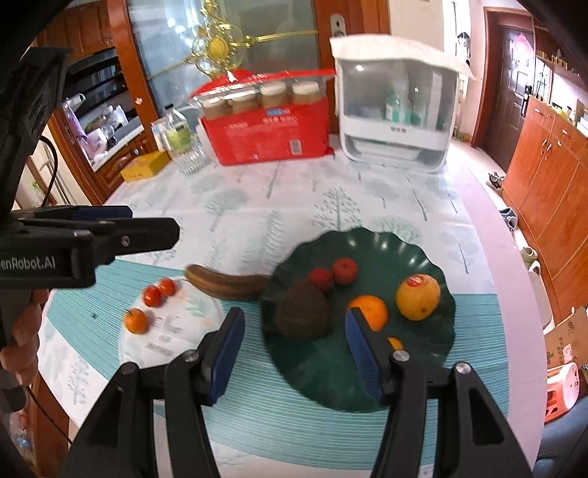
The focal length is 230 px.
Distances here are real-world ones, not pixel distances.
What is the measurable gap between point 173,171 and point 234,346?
66.8cm

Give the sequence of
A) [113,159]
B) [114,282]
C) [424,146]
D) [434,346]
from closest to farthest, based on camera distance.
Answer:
[434,346], [114,282], [424,146], [113,159]

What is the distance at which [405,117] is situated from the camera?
1.167 ft

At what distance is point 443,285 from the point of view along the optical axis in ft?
0.800

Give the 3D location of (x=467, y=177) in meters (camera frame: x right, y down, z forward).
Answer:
(0.440, -0.193, 0.422)

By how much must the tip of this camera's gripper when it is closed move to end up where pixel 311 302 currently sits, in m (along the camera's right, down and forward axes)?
(0.016, 0.014, 0.097)

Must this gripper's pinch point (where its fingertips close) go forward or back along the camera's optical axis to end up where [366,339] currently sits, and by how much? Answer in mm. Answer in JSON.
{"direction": "back", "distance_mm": 40}

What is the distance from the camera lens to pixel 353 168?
466mm

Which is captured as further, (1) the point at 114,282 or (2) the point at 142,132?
(2) the point at 142,132

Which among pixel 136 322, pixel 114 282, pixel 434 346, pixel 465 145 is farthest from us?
pixel 465 145

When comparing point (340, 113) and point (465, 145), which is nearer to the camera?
point (340, 113)

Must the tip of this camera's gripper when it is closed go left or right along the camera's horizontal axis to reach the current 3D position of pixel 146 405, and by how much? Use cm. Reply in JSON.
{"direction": "left", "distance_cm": 5.3}

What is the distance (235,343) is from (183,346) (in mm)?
227

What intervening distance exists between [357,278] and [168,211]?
428 mm

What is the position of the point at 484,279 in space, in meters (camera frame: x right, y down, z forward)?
(0.302, 0.043, 0.260)

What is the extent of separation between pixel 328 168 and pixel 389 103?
205 millimetres

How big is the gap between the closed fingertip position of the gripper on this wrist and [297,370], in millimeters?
123

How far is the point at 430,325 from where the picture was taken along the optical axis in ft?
0.734

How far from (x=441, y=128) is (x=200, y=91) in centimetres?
53.6

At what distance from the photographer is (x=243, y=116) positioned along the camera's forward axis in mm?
412

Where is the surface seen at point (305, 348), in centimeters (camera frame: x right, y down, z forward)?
(1.2, 10.7, 23.6)

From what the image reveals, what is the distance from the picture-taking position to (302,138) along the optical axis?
46.1 centimetres

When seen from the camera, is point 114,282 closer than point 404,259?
No

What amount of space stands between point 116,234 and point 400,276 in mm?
301

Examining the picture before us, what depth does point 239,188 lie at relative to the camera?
1.524 ft

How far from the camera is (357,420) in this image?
0.186 meters

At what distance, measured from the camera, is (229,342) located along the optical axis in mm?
87
